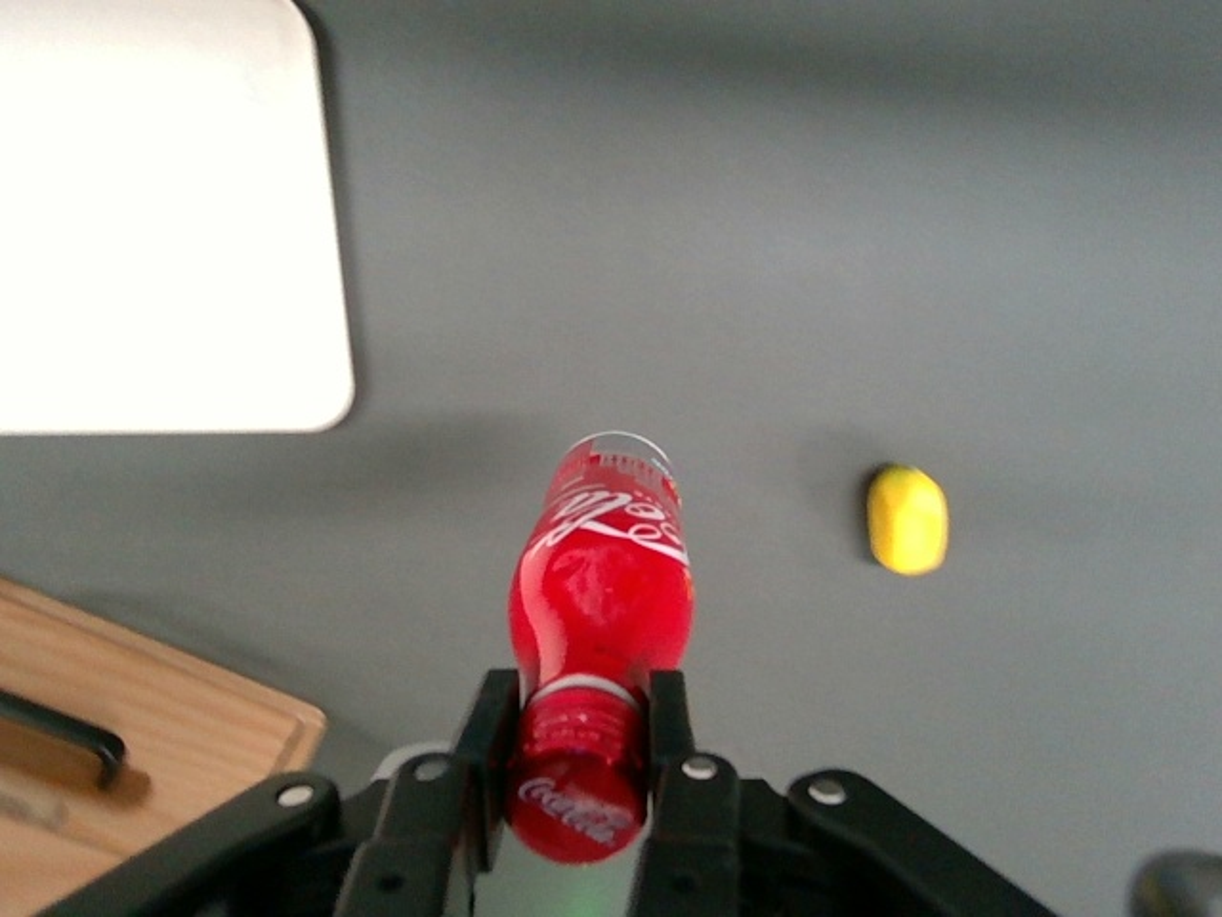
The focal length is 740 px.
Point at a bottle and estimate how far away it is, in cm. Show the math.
Location: (602, 574)
Opposite edges: (514, 648), (683, 650)
Size in the image = √((683 - 514)² + (650 - 648)²) = 169 px
Real size ≈ 4.3 cm
Distance from the camera = focal length · real size / size in the image = 740 · 4.3 / 169 = 18.8 cm
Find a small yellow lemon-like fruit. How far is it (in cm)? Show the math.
Location: (905, 518)
Opposite edges: (905, 465), (905, 575)
Size in the image = 575 - 465 = 110 px
Real size ≈ 8.1 cm
Distance from the camera = focal length · real size / size in the image = 740 · 8.1 / 110 = 54.5 cm
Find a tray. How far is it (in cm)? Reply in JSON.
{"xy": [172, 232], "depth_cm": 45.7}
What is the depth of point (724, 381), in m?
0.515
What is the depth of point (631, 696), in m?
0.147
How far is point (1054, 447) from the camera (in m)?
0.549
